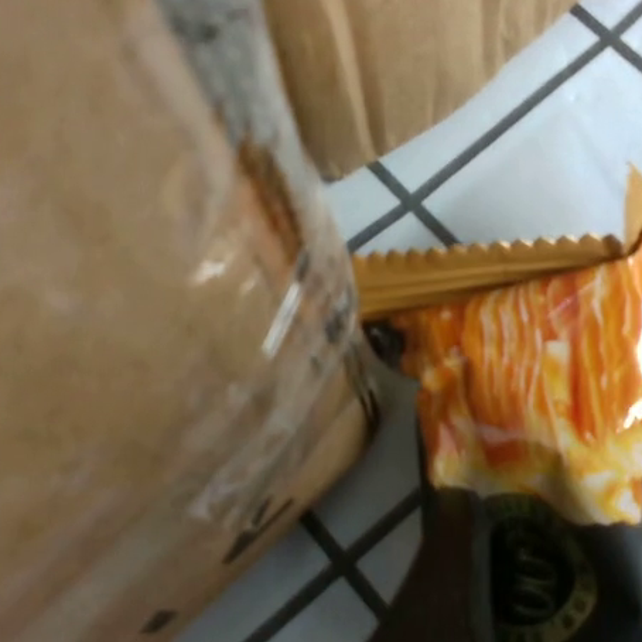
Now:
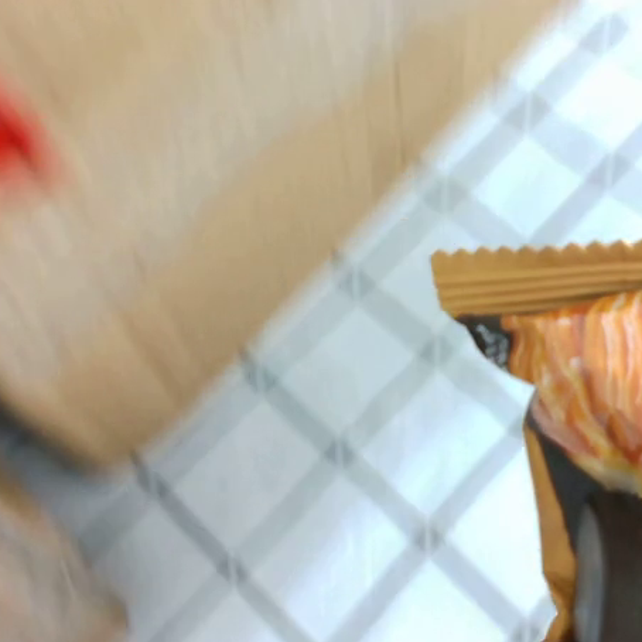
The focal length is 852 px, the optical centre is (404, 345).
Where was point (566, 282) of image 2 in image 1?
moved
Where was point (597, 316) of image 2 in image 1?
moved
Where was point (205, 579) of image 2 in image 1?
hidden
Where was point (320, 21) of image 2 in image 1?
out of view
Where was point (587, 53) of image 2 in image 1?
out of view
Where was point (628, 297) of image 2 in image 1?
moved
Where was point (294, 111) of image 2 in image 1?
out of view
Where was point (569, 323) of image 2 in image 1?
moved
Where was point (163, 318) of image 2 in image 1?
out of view
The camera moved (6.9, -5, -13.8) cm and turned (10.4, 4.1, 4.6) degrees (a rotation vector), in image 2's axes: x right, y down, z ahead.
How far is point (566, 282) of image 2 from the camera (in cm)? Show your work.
Same point in image 1: it moved, so can't triangulate
Depth ≈ 10.9 cm
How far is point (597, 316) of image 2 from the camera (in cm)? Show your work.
Same point in image 1: it moved, so can't triangulate
Depth ≈ 10.4 cm
